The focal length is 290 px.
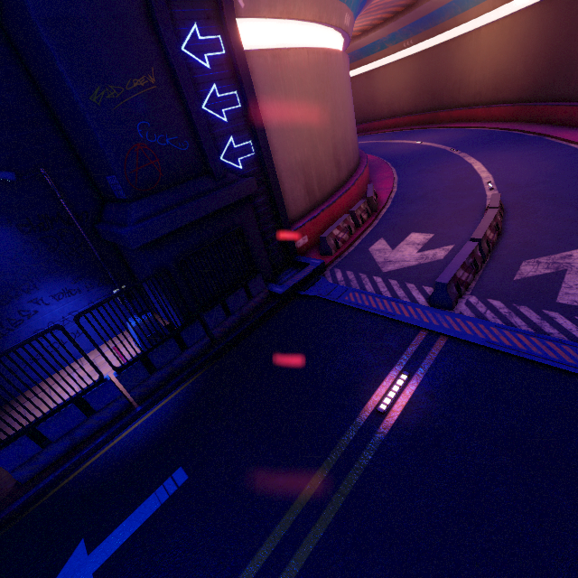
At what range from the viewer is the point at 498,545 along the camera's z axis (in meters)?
3.94

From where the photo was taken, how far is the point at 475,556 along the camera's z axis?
154 inches

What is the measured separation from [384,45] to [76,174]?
1687 inches

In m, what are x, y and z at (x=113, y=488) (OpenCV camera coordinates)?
(-3.69, 4.18, 6.07)

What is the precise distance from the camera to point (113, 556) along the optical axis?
500 cm

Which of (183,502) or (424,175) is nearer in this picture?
(183,502)

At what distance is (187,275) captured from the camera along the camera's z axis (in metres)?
8.95

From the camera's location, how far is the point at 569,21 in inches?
746

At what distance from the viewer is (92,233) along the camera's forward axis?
986 centimetres

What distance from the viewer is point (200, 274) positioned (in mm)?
9227

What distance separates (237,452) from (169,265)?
537 centimetres

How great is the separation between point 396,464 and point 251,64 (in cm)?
1241

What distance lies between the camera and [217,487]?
5543mm

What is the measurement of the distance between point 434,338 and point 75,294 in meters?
11.3

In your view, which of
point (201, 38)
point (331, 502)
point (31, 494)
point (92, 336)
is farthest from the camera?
point (92, 336)

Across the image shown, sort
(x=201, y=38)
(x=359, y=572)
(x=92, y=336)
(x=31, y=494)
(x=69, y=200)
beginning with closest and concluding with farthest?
(x=359, y=572) < (x=31, y=494) < (x=201, y=38) < (x=69, y=200) < (x=92, y=336)

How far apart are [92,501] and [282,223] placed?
9.61 meters

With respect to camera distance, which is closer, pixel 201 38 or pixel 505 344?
pixel 505 344

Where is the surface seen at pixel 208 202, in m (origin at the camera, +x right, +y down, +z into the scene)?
(-2.41, -2.57, 8.62)

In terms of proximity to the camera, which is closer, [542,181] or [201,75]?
[201,75]

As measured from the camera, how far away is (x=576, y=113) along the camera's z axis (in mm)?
18719

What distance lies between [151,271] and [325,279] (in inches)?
232

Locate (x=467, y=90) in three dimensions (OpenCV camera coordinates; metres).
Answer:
(18.53, -20.59, 30.02)
